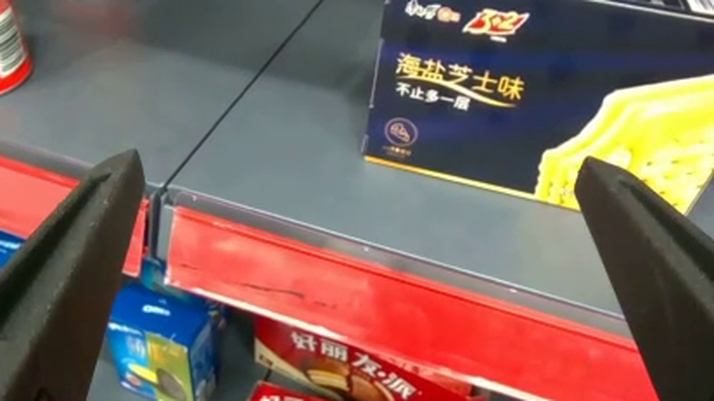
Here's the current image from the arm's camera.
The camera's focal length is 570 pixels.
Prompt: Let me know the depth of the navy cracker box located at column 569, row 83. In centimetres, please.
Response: 26.9

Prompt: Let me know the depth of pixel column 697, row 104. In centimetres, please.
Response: 26.3

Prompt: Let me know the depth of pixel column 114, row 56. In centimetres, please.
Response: 36.4

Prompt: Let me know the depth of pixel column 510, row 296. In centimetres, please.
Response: 25.5

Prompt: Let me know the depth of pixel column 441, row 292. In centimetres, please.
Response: 25.3

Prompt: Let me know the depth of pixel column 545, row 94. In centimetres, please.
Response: 27.5

